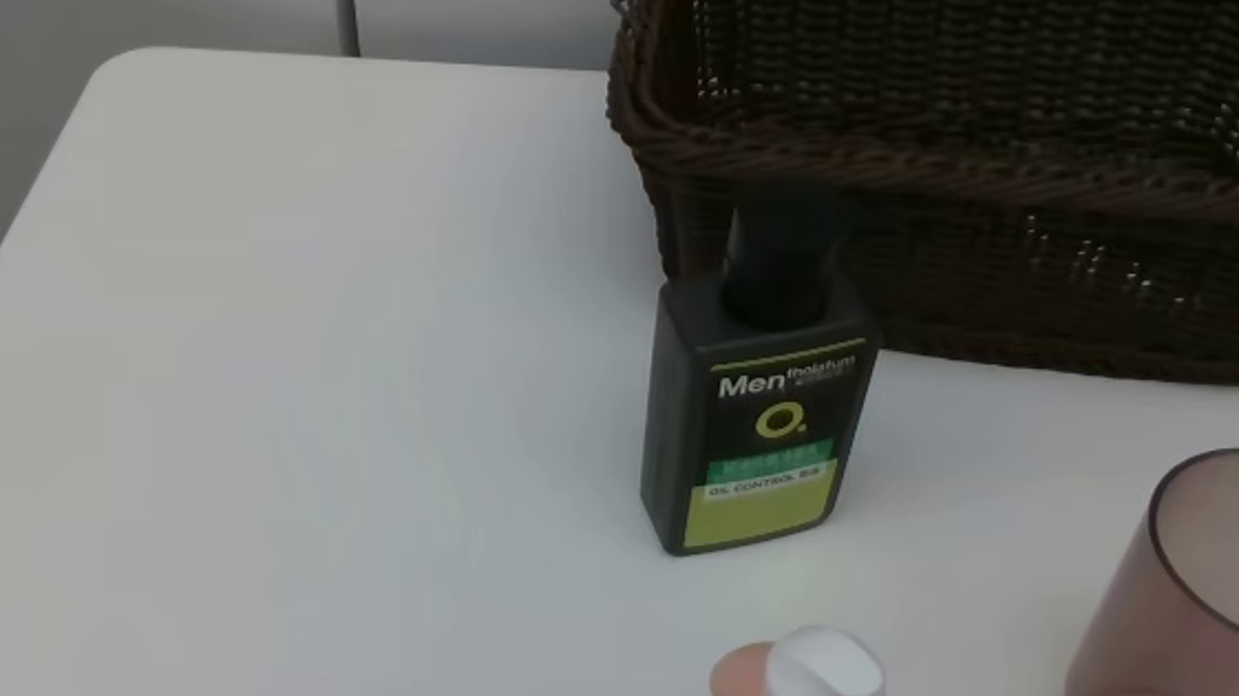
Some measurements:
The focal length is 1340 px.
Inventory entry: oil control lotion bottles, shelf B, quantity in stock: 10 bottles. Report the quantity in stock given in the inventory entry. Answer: The quantity in stock is 10 bottles.
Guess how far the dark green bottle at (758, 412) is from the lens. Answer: 47.4 centimetres.
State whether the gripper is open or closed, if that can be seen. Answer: It isn't clear from the photo whether the gripper is open or closed.
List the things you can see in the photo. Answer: In view are a white table, a dark woven basket, a black Mentholatum bottle, a pinkish translucent cup, and a partly visible object with a rounded white part and a peach-coloured part at the bottom edge.
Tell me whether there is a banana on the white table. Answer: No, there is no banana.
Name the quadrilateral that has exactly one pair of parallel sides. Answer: A quadrilateral with exactly one pair of parallel sides is called a trapezoid, or a trapezium in British English.
